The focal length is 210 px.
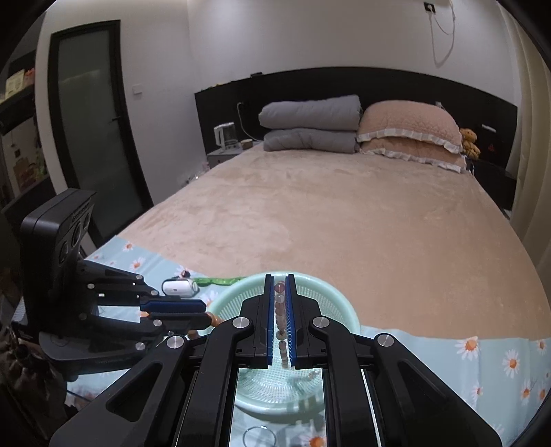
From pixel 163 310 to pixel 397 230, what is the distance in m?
0.54

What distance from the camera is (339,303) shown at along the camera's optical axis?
0.27 m

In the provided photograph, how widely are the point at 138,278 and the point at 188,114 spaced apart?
2.28 meters

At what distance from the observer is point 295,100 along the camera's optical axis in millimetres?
1475

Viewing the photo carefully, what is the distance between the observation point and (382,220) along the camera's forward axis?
537 millimetres

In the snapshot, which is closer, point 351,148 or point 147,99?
point 351,148

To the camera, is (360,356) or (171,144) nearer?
(360,356)

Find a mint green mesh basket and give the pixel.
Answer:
(330, 291)

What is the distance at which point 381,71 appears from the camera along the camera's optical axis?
3.433 ft

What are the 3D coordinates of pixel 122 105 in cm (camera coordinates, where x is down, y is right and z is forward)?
(-104.4, -128.6, 121.6)

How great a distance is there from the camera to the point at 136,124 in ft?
4.64

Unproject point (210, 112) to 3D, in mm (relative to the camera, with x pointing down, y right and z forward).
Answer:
(-1219, -669, 1918)

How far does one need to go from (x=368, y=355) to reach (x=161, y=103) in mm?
2257

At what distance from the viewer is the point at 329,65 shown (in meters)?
1.23

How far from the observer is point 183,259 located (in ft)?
1.62

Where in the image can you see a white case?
(177,287)

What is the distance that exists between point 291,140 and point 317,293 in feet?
3.71

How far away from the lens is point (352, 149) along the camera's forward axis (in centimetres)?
111.9

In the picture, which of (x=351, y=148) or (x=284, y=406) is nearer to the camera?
(x=284, y=406)
